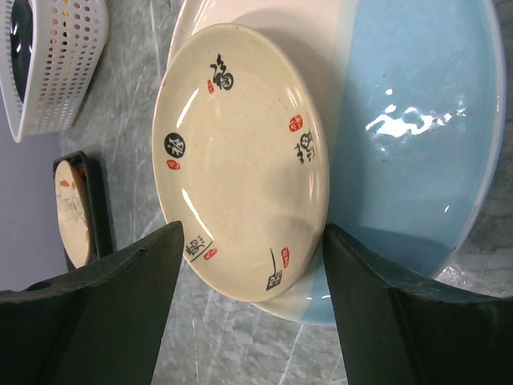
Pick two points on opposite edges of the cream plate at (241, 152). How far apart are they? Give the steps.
Real size: about 14.1 cm
Edges: (231, 24), (249, 301)
Size in the image = sqrt((249 - 231)^2 + (301 - 24)^2) = 278 px
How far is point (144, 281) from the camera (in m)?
0.102
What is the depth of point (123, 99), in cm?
41.3
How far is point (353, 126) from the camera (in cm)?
13.3
